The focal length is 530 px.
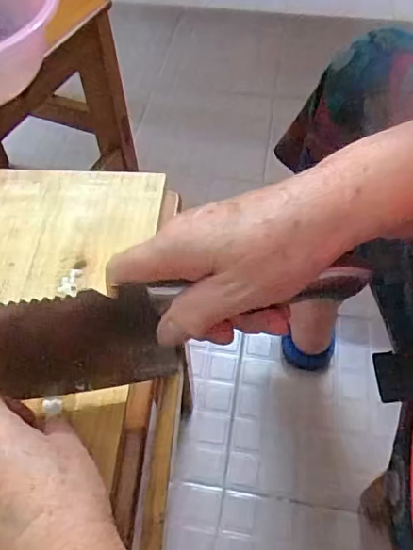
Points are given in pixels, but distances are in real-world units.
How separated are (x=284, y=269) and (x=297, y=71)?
1.303 m

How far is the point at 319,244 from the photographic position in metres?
0.258

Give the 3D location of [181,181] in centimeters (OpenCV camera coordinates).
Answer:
(-5.3, -19.9, 111.0)

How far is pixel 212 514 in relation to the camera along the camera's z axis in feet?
2.368

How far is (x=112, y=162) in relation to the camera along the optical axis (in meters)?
0.922

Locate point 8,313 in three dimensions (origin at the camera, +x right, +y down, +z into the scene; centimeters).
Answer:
(-10.7, 2.0, 28.2)

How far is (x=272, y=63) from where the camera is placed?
142.3 centimetres

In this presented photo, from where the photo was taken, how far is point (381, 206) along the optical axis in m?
0.263

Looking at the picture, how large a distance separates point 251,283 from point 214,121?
107.4 cm

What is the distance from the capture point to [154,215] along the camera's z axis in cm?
44.9

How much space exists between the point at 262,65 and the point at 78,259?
116.7cm

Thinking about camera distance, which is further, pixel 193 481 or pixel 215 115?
pixel 215 115

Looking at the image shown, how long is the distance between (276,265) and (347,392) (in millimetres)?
610

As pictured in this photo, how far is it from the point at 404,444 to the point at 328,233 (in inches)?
6.02

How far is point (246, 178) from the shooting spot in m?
1.147

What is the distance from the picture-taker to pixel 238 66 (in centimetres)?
140.1

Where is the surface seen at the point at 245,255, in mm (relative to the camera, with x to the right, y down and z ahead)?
(18, -9, 252)

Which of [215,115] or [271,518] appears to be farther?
[215,115]

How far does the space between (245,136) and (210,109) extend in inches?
4.73

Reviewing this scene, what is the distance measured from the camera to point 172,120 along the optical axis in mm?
1223

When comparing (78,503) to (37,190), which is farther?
(37,190)

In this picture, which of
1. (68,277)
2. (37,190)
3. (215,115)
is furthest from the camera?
(215,115)

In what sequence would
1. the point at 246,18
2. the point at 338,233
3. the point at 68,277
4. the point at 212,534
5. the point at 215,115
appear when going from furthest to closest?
the point at 246,18, the point at 215,115, the point at 212,534, the point at 68,277, the point at 338,233
